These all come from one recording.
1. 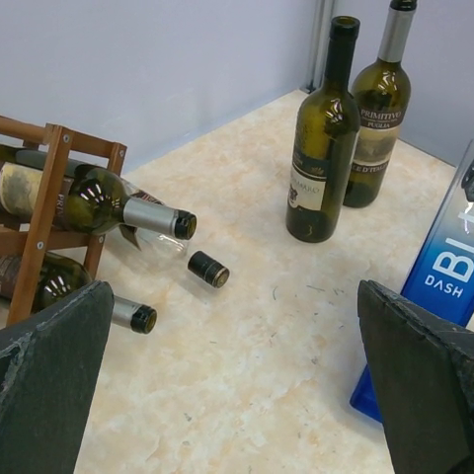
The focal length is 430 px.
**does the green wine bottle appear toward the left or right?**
left

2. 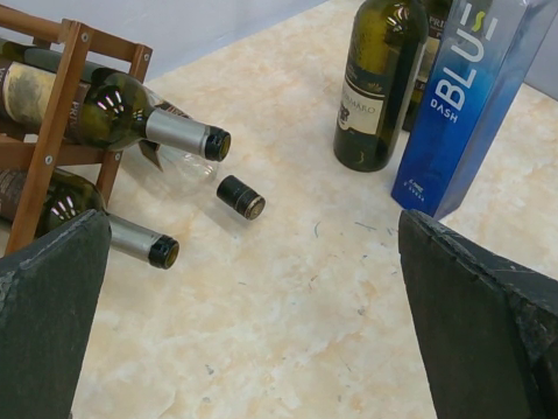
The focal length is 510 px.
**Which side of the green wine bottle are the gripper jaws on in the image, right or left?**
right

